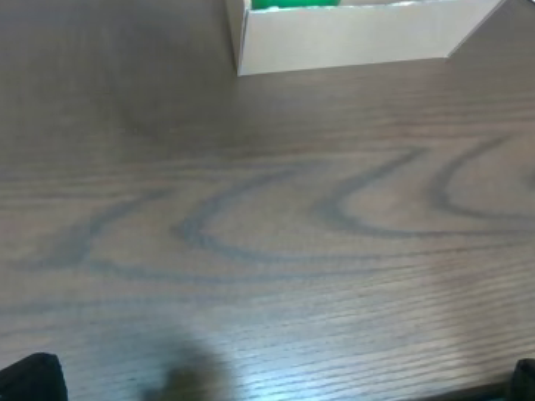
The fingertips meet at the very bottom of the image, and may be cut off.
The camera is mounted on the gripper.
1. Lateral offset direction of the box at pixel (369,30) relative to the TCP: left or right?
Right for the box.
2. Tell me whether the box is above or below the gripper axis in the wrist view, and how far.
About 0.038 metres up.
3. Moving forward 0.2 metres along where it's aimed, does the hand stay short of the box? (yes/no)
yes
